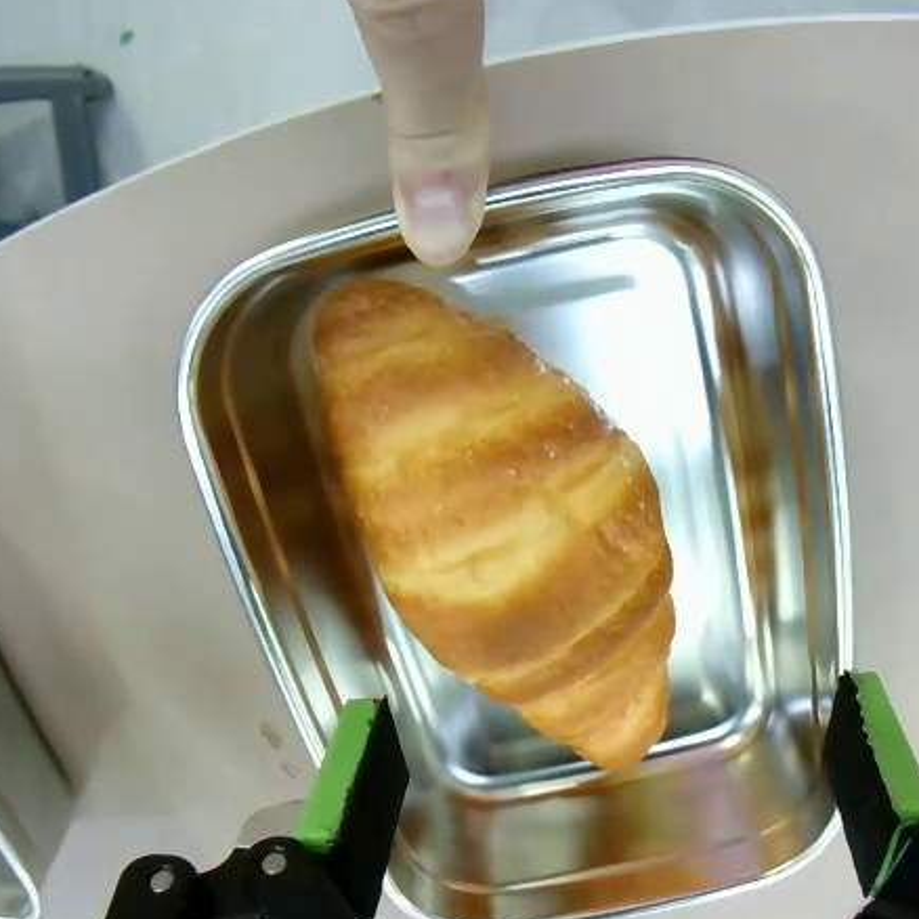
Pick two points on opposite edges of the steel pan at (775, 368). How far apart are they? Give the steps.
True size ≈ 12.7 cm
Opposite edges: (245, 610), (845, 496)
Size in pixels = √((845 - 245)² + (610 - 496)²) = 611 px
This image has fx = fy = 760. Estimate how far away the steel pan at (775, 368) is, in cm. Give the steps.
Depth = focal length · true size / size in pixels = 760 · 12.7 / 611 = 15.8 cm
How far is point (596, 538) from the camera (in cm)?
16.5
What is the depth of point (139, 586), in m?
0.206
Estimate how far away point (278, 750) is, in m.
0.230
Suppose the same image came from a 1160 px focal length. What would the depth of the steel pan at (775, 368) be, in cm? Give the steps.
Depth = focal length · true size / size in pixels = 1160 · 12.7 / 611 = 24.1 cm
